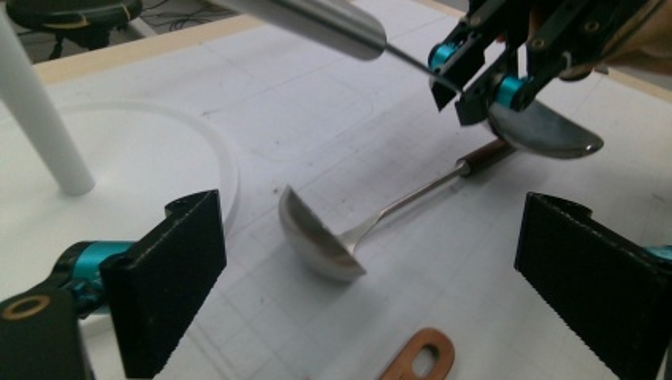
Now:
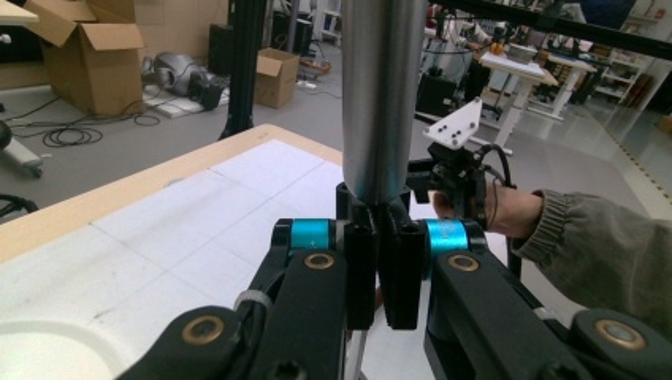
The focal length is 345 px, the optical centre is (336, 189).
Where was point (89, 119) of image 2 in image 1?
[206, 10]
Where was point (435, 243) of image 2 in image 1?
moved
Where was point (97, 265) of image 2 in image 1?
[206, 75]
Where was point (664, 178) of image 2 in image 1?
out of view
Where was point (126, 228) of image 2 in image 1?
[233, 50]
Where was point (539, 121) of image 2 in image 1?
out of view
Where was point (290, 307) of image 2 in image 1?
on the gripper
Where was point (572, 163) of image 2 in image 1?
out of view
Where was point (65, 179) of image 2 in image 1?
hidden
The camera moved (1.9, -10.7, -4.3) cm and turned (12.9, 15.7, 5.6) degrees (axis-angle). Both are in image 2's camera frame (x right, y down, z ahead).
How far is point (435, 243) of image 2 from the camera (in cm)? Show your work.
Same point in image 1: it moved, so can't triangulate
Depth ≈ 8.3 cm
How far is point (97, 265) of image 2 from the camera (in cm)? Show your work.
Same point in image 1: (206, 75)
Lens distortion: small
With the camera's turn undone = (206, 75) rotated by (-12.9, -15.7, -5.6) degrees = (83, 165)
Disparity in y = 165 - 265 = -100 px
Pixels from centre = 165 - 189 = -24 px
Depth = (focal length × move down - pixels from centre × move ahead) / disparity = (345 × (-10.7) - (-24) × (-4.3)) / (-100) = (-3691.5 - 103.2) / (-100) = -3794.7 / (-100) = 37.9 cm
